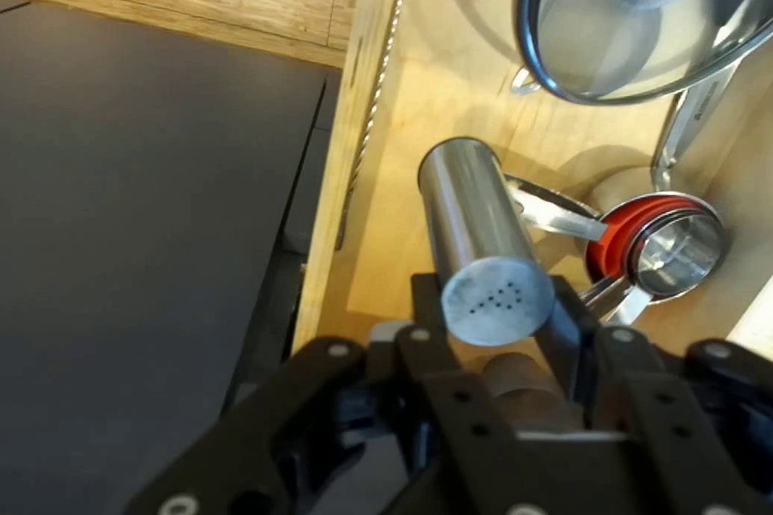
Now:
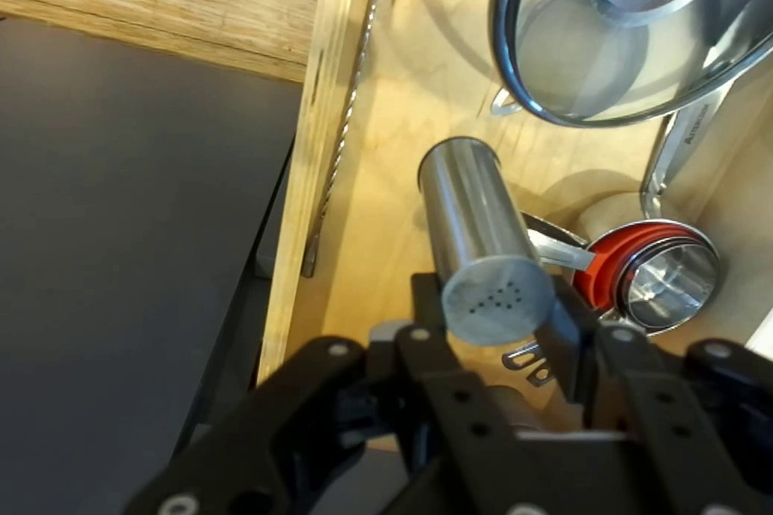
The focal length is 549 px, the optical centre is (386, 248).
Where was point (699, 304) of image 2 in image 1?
[705, 272]
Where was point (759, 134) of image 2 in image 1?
[766, 110]
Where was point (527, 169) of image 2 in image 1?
[544, 145]
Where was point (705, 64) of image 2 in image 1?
[714, 44]
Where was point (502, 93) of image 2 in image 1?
[522, 73]
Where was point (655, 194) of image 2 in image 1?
[665, 169]
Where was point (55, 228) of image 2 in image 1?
[98, 205]
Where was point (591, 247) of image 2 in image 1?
[604, 219]
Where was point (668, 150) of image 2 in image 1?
[678, 125]
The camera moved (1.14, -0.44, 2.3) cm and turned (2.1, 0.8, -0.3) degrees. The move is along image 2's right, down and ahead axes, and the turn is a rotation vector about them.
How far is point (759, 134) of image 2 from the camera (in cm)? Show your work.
Same point in image 1: (766, 110)
Lens distortion: small
Corrected for the turn = (766, 110) rotated by (-2.1, -0.8, 0.3) degrees = (752, 134)
Parallax in x = 752 − 759 = -7 px, too small to triangulate
Estimated depth ≈ 31.4 cm
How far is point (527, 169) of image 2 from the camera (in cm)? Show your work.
Same point in image 1: (544, 145)
Lens distortion: small
Corrected for the turn = (544, 145) rotated by (-2.1, -0.8, 0.3) degrees = (535, 167)
Parallax in x = 535 − 527 = 8 px, too small to triangulate
Estimated depth ≈ 33.4 cm
